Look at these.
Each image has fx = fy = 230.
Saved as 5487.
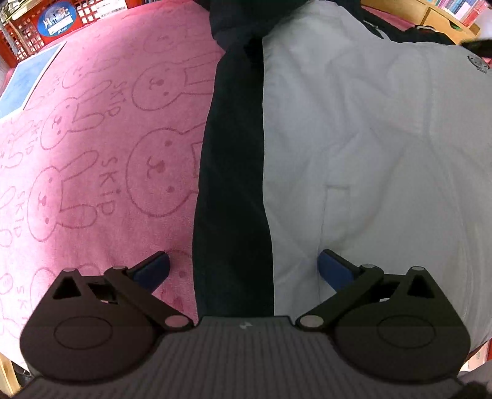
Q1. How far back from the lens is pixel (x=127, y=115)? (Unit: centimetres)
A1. Approximately 17.5 centimetres

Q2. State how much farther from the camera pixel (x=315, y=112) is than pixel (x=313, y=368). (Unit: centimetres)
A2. Approximately 11.8 centimetres

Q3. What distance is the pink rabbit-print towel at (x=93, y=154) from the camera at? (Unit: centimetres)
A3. Approximately 16.0 centimetres

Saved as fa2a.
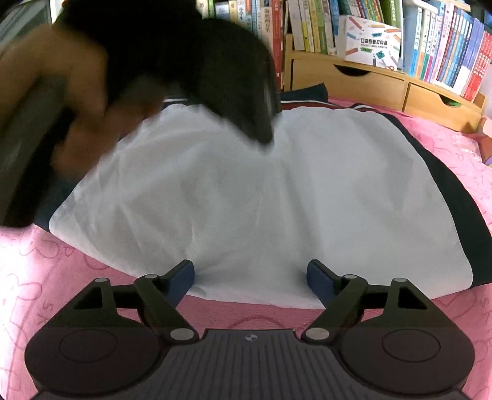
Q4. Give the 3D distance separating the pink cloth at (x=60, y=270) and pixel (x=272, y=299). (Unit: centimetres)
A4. Approximately 19.3 centimetres

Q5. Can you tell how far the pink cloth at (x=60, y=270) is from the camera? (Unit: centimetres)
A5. Approximately 16.2 centimetres

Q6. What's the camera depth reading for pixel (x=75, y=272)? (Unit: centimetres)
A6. Approximately 16.1 centimetres

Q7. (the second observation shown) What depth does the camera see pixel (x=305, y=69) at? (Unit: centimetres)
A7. Approximately 33.7 centimetres

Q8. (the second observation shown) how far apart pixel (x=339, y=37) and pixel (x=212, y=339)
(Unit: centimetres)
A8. Approximately 45.0 centimetres

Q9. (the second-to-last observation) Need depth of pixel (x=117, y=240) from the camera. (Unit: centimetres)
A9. Approximately 13.7 centimetres

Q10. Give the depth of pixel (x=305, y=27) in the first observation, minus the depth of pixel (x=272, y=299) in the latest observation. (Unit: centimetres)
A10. 5.6 centimetres

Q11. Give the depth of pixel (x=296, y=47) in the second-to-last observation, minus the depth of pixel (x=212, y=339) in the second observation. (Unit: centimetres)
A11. 13.1 centimetres

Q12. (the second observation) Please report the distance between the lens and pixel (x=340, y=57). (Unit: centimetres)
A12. Approximately 31.8 centimetres

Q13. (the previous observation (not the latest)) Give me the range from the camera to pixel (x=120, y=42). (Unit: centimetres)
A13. Approximately 21.8 centimetres

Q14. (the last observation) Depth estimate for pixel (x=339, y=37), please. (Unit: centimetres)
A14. Approximately 30.3 centimetres

